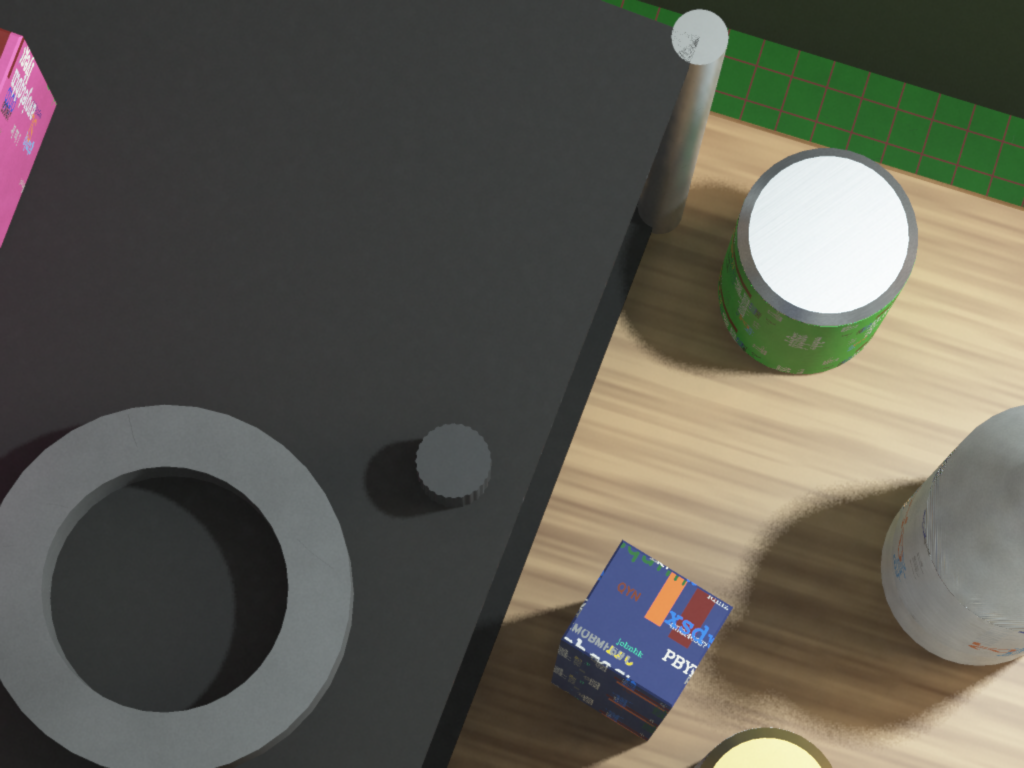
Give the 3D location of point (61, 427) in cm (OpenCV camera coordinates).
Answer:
(-14.2, 1.4, 118.9)

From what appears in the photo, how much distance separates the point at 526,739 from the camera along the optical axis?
1.458m

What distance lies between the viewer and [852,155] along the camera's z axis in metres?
1.372

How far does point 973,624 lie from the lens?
1339 millimetres

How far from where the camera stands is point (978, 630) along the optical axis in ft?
4.421

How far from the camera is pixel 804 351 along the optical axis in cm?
142.2

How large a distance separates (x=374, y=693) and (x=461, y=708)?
10.85 inches

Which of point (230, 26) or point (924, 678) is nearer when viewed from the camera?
point (230, 26)

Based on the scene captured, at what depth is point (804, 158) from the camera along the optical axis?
1.370 metres

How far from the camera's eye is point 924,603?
138.2 cm

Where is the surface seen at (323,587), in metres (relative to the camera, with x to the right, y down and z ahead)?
(-0.058, 0.063, 1.157)

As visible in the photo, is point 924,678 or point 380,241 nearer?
point 380,241

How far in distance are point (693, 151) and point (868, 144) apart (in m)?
1.128

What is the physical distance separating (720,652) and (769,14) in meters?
1.005

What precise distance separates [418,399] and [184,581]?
3.67 inches

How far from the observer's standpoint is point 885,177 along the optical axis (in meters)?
1.370
